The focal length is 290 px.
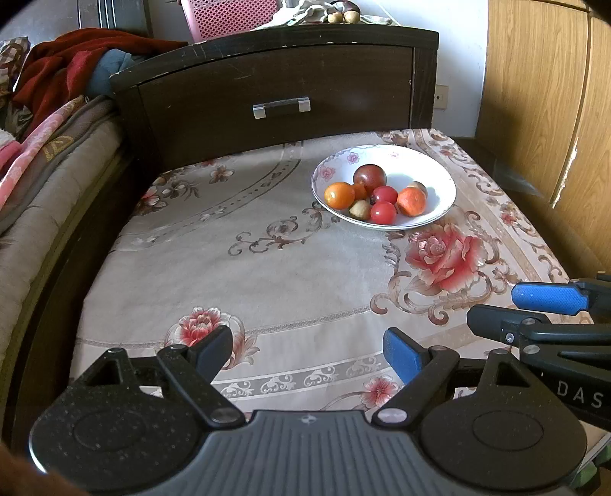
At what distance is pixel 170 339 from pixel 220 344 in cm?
16.0

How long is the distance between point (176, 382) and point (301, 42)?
0.45 metres

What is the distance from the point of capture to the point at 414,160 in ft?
1.22

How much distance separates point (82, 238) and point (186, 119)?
0.829 ft

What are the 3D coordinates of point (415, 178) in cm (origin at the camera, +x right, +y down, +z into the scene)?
(15.4, -12.2, 37.0)

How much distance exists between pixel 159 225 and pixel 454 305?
391 millimetres

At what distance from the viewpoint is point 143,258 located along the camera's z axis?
0.33m

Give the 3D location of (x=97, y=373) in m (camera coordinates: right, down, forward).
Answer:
(-0.067, 0.035, 0.067)

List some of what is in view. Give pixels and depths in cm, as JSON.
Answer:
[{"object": "white flowered bowl", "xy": [438, 171], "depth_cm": 34.3}, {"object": "dark plum", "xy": [369, 177], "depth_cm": 32.9}]

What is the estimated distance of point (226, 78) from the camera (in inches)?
14.20

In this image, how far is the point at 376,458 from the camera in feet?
0.15

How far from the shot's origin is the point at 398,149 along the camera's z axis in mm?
383

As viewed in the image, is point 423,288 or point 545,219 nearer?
point 423,288

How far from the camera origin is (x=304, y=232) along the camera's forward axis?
33.9cm

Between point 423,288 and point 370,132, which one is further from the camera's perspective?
point 370,132

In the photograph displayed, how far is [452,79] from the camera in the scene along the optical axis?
720 millimetres

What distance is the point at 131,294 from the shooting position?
0.29 m

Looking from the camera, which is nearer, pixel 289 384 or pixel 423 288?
pixel 289 384
